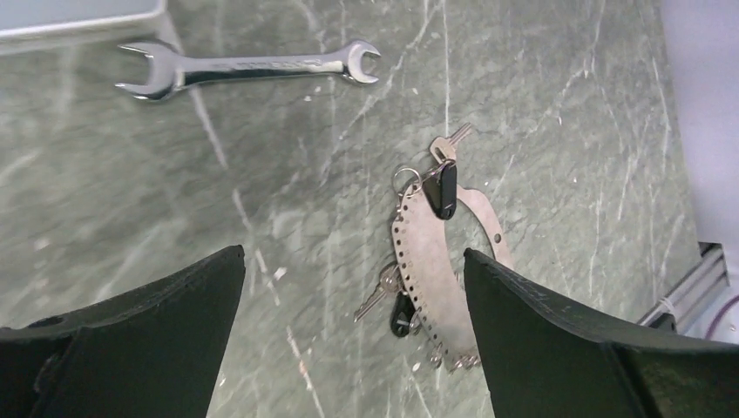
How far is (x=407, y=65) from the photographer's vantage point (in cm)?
30.3

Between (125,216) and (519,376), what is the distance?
0.706 ft

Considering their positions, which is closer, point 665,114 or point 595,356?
point 595,356

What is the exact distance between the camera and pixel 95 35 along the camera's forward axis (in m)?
0.20

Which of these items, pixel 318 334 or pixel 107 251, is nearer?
pixel 107 251

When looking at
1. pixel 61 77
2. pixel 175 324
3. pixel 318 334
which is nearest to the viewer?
pixel 175 324

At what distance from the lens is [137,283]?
0.21m

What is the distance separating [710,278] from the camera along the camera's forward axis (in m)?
0.57

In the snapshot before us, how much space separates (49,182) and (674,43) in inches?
29.06

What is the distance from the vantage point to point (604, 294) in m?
0.44

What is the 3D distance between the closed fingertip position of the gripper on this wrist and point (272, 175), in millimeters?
125

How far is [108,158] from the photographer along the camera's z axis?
0.681 ft

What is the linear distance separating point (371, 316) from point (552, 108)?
28.7 centimetres

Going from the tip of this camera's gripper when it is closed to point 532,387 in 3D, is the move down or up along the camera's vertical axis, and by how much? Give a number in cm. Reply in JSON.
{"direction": "down", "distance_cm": 2.4}

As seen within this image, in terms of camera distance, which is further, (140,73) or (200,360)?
(140,73)

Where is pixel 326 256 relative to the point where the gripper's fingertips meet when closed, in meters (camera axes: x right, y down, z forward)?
(-0.024, 0.015, 0.122)

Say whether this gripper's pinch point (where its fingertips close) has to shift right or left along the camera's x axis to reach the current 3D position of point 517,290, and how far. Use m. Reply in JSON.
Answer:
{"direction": "right", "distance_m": 0.045}

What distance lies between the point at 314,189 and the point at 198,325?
16.5 centimetres

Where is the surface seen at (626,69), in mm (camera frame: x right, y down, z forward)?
(318, -176, 459)

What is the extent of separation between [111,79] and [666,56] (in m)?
0.64

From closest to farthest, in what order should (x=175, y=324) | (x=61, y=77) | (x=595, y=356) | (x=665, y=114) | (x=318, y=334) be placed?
(x=595, y=356) → (x=175, y=324) → (x=61, y=77) → (x=318, y=334) → (x=665, y=114)

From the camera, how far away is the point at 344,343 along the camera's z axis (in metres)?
0.28

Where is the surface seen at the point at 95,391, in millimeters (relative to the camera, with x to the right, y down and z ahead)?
(-50, 33, 68)

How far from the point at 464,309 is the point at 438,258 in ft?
0.18

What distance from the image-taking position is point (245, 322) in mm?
244

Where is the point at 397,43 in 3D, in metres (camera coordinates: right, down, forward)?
(0.023, -0.134, 0.298)

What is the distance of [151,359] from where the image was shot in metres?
0.09
